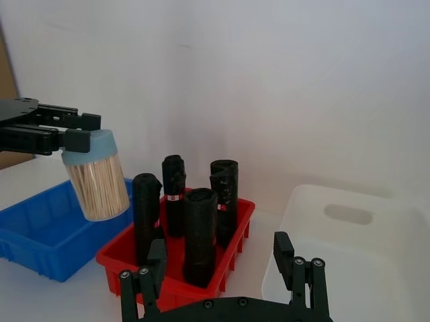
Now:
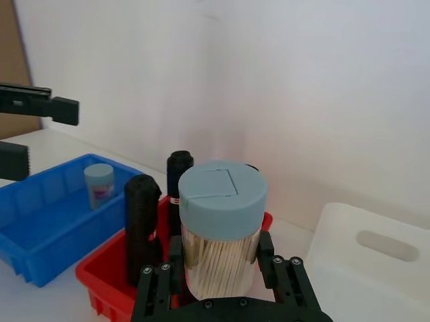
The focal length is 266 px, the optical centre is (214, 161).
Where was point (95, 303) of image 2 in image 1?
[114, 284]
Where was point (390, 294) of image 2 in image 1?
[356, 253]
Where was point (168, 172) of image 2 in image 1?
[164, 174]
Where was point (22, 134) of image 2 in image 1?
[16, 164]
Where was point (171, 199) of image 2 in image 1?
[168, 197]
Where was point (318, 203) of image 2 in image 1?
[292, 190]
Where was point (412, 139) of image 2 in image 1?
[354, 126]
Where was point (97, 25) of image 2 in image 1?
[87, 59]
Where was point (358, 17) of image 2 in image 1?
[300, 38]
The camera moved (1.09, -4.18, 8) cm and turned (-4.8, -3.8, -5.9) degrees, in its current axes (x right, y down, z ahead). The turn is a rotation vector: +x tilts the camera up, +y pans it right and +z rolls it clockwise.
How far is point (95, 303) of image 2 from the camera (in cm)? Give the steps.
Match in image 1: (114, 284)
Lens distortion: small
Corrected for the turn = (114, 284) rotated by (4.8, 3.8, 5.9) degrees = (126, 246)
Shift in y = 246 − 303 = -57 px
Pixels from centre = 246 − 161 = 85 px
Depth = (focal length × move down − pixels from centre × move ahead) ÷ shift = (266 × (-4.18) − 85 × 8) ÷ (-57) = (-1111.88 − 680) ÷ (-57) = -1791.88 ÷ (-57) = 31.4 cm
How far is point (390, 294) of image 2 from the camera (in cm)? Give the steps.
Match in image 1: (356, 253)
Lens distortion: small
Corrected for the turn = (356, 253) rotated by (4.8, 3.8, 5.9) degrees = (366, 247)
Shift in y = 247 − 294 = -47 px
Pixels from centre = 247 − 161 = 86 px
Depth = (focal length × move down − pixels from centre × move ahead) ÷ shift = (266 × (-4.18) − 86 × 8) ÷ (-47) = (-1111.88 − 688) ÷ (-47) = -1799.88 ÷ (-47) = 38.3 cm
